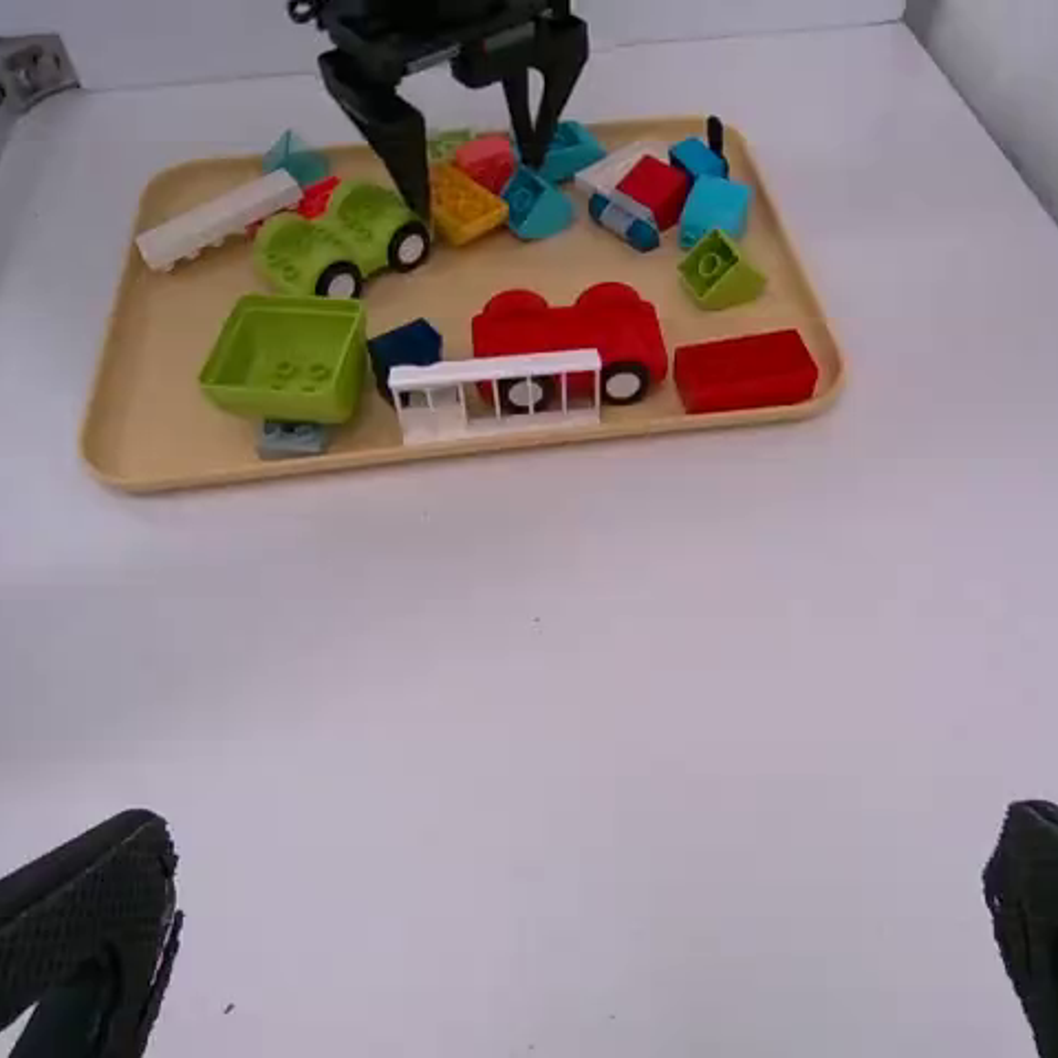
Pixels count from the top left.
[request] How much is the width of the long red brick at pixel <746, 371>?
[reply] 3.6 centimeters.
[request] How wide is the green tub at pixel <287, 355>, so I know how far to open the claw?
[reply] 7.4 centimeters.
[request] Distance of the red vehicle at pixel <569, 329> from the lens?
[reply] 42.9 centimeters.
